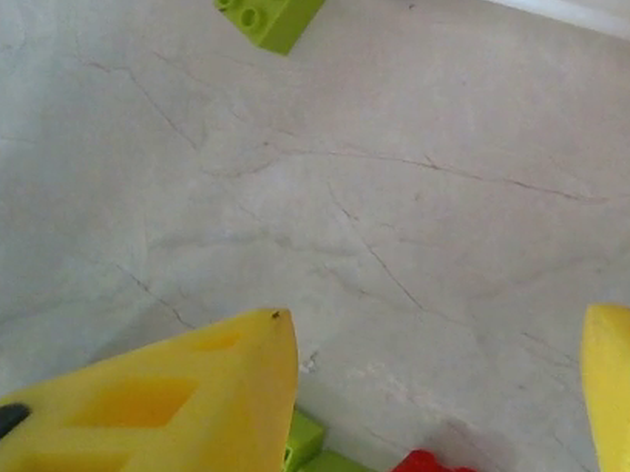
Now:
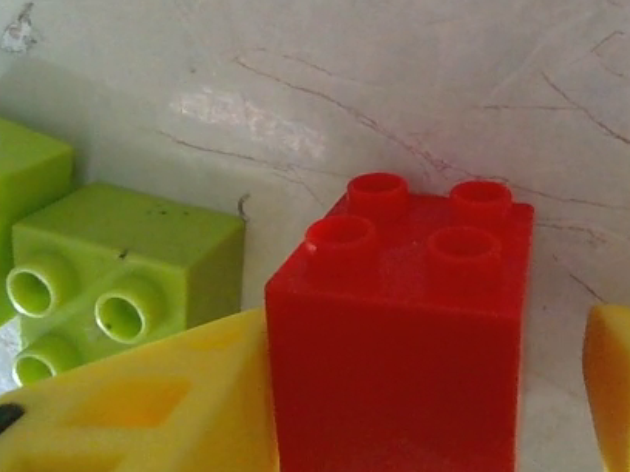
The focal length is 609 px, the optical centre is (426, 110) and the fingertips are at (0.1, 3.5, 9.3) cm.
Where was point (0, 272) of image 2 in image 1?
out of view
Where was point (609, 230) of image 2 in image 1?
out of view
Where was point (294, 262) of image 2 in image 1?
out of view
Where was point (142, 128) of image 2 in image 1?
[358, 424]
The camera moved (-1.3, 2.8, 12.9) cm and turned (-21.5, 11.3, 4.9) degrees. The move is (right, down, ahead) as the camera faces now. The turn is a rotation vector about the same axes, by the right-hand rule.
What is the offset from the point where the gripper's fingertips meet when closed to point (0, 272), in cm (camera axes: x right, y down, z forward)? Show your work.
In image 1: out of view, so can't triangulate
Estimated depth ≈ 10.0 cm
Right of the camera = (x - centre x) · depth / focal length = (0 - 426) · 10.0 / 609 = -7.0 cm
Down from the camera = (y - centre y) · depth / focal length = (272 - 110) · 10.0 / 609 = 2.7 cm
Offset = (right, down, depth) - fingertips = (-7.0, 2.7, 10.0) - (0.1, 3.5, 9.3) = (-7.1, -0.8, 0.7) cm
Would the fingertips close on that exact spot? no
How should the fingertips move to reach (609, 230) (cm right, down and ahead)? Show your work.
In image 1: out of view, so can't triangulate
Estimated depth ≈ 9.5 cm
Right of the camera = (x - centre x) · depth / focal length = (609 - 426) · 9.5 / 609 = 2.9 cm
Down from the camera = (y - centre y) · depth / focal length = (230 - 110) · 9.5 / 609 = 1.9 cm
Offset = (right, down, depth) - fingertips = (2.9, 1.9, 9.5) - (0.1, 3.5, 9.3) = (2.8, -1.6, 0.2) cm
Would the fingertips close on that exact spot? maybe
